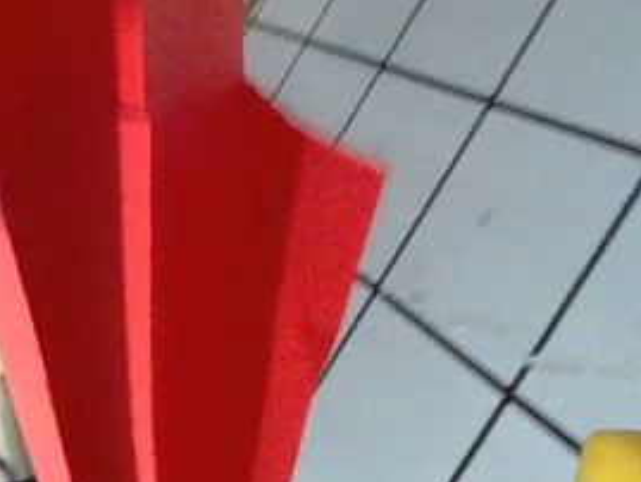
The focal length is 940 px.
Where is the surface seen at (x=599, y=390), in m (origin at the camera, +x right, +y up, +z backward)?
(0.090, -0.048, -0.340)

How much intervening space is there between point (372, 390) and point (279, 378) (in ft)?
1.032

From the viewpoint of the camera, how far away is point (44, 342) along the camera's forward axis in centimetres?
10.1

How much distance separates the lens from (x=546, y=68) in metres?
0.426

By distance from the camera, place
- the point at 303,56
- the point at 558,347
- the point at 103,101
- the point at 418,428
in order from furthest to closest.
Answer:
1. the point at 303,56
2. the point at 418,428
3. the point at 558,347
4. the point at 103,101

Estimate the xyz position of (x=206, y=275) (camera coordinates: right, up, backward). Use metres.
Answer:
(-0.013, -0.004, -0.107)

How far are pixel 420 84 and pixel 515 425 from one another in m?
0.198

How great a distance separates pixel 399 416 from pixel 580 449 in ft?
0.287

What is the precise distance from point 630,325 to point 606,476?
0.847 feet

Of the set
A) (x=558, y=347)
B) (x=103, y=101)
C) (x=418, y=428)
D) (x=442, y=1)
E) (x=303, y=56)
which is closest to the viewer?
(x=103, y=101)

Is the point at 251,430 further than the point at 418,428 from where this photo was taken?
No

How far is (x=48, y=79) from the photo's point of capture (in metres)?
0.095

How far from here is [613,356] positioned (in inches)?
13.43

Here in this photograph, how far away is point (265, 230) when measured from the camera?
11.4 centimetres

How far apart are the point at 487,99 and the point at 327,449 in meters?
0.174

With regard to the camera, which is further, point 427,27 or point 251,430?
point 427,27

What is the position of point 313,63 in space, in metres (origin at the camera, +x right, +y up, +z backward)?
(-0.005, 0.112, -0.593)

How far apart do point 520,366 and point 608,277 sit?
45mm

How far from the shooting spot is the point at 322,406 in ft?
1.460

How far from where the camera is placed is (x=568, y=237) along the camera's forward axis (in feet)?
1.238

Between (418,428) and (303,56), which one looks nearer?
(418,428)

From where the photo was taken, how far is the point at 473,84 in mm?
460

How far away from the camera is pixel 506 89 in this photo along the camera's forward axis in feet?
1.445
